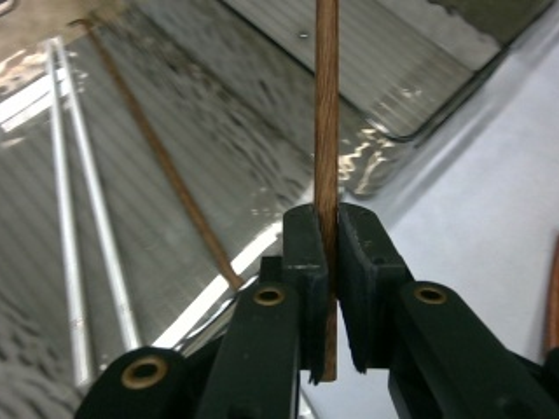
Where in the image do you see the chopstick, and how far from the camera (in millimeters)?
(327, 105), 94 millimeters

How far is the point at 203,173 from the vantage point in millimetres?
250

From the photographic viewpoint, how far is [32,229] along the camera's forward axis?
234 mm

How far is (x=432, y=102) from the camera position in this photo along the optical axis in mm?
275

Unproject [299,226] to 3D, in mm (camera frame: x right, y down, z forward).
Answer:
(5, 4, 87)

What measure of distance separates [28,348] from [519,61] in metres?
0.381

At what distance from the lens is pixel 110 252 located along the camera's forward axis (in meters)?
0.226

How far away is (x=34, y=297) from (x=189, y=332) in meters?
0.091

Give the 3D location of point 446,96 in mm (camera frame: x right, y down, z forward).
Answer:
(125, -84, 277)

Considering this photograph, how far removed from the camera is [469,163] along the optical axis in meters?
0.259

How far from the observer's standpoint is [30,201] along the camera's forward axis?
0.241m

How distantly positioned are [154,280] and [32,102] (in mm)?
159

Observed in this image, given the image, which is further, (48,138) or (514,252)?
(48,138)

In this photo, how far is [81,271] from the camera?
0.224 m

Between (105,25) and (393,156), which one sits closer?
(393,156)

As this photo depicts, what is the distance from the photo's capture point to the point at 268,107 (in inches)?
10.64

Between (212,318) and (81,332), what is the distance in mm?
69

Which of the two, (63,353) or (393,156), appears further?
(393,156)
